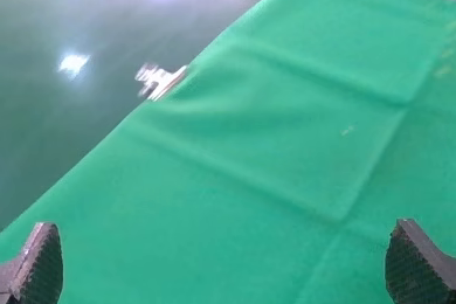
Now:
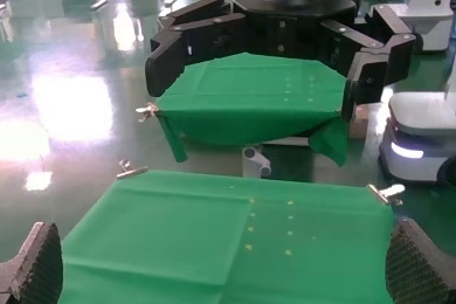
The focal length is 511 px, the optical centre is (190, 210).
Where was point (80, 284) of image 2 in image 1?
[252, 68]
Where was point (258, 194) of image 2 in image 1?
out of view
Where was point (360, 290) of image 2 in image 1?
out of view
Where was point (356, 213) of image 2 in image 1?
out of view
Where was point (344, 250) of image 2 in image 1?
out of view
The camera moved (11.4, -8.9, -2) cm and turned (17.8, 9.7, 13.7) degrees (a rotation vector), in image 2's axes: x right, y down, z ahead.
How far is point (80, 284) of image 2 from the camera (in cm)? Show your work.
Match in image 1: (252, 68)
Lens distortion: small
Corrected for the turn = (252, 68) rotated by (-17.8, -9.7, -13.7) degrees = (149, 229)
Shift in x = 149 - 80 = 69 px
Pixels from centre = 149 - 190 = -41 px
Depth = (focal length · move right - pixels from centre · move ahead) / shift = (511 · 11.4 - (-41) · (-2)) / 69 = (5825.4 - 82) / 69 = 5743.4 / 69 = 83.2 cm
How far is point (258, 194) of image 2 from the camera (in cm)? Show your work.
Match in image 1: out of view, so can't triangulate
Estimated depth ≈ 103.0 cm
